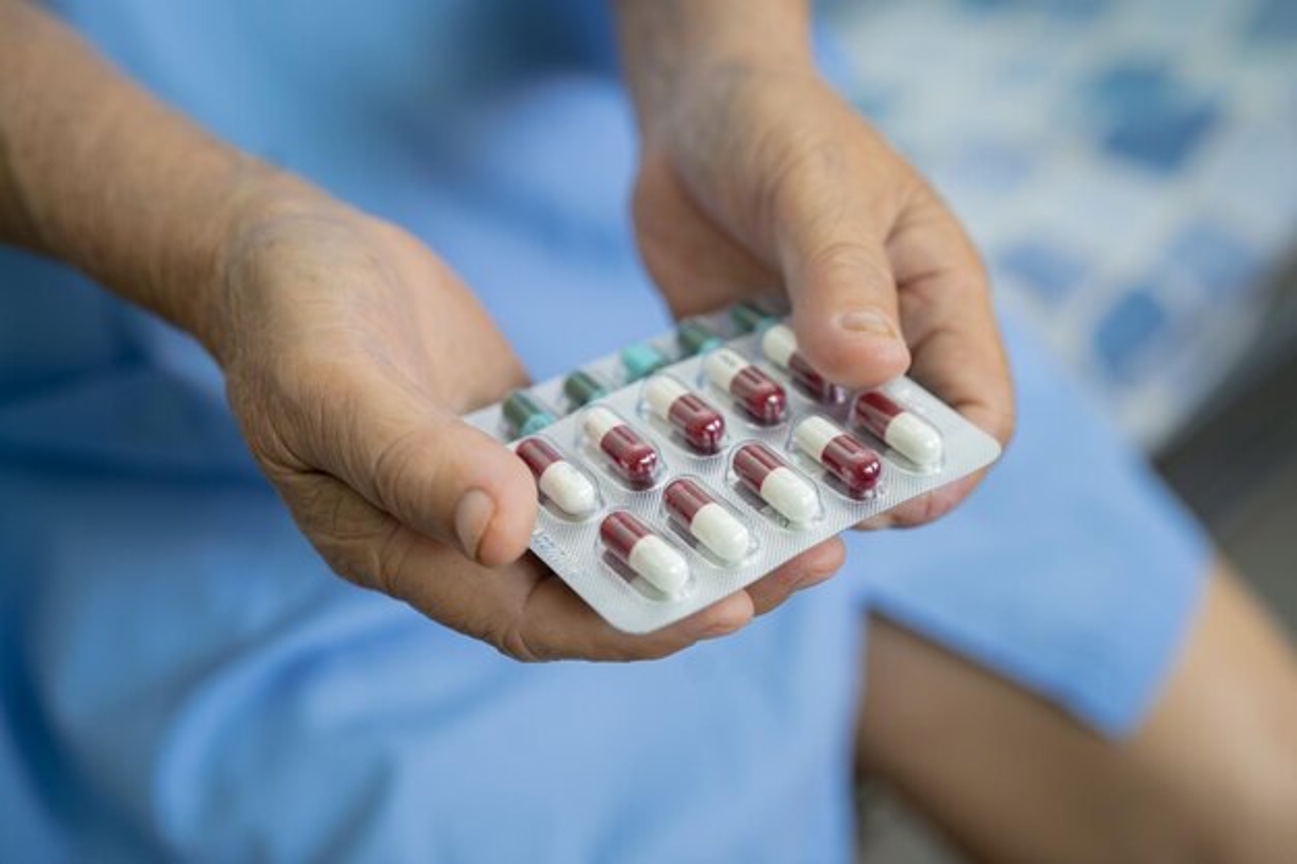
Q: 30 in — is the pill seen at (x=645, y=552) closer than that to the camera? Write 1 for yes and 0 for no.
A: 1
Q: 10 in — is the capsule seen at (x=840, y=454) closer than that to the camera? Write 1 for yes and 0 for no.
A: 0
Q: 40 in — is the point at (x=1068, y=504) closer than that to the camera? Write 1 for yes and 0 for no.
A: 1
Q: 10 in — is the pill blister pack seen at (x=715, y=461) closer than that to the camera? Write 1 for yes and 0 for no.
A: 0
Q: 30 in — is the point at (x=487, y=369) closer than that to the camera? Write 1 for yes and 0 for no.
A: 1
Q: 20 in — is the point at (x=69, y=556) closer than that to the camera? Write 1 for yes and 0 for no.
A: 1
